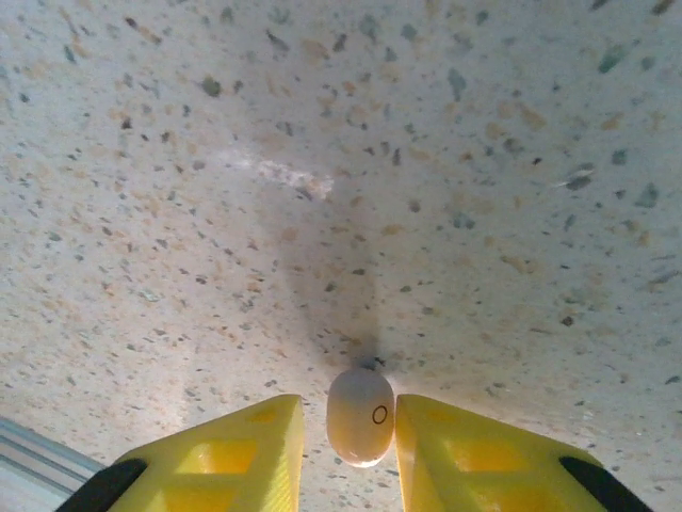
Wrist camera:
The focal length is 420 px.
Check which of the speckled table @ <341, 160> and pixel <388, 362> is farther from the camera. Use a full sentence.
Answer: Between the speckled table @ <341, 160> and pixel <388, 362>, the greater distance from the camera belongs to pixel <388, 362>.
whether pixel <240, 326> is farther from the viewer than pixel <245, 77>
True or false?
Answer: true
Report the depth value at pixel <28, 416>. (in m) Use a full sentence.
Answer: The depth of pixel <28, 416> is 0.190 meters.
How far off is the small pale pink-white earbud @ <360, 416> from whoever took this picture, in m? Use a full sentence.
Answer: The camera's distance to the small pale pink-white earbud @ <360, 416> comes out to 0.089 meters.
Would you say pixel <78, 74> lies more than 0.06 meters from where the camera is? True or false?
Answer: true
Tell me the distance from the viewpoint to pixel <57, 315>. (in m) Use a full sentence.
Answer: Pixel <57, 315> sits 0.133 meters from the camera.
What depth would a depth sensor at the camera report for pixel <611, 444>, in m? Use a full sentence.
Answer: The distance between the lens and pixel <611, 444> is 0.087 meters.
I'm wondering how far the speckled table @ <341, 160> is from the small pale pink-white earbud @ <360, 416>. (in m) Use a full sentence.
Answer: The speckled table @ <341, 160> lies at a distance from the small pale pink-white earbud @ <360, 416> of about 0.054 meters.
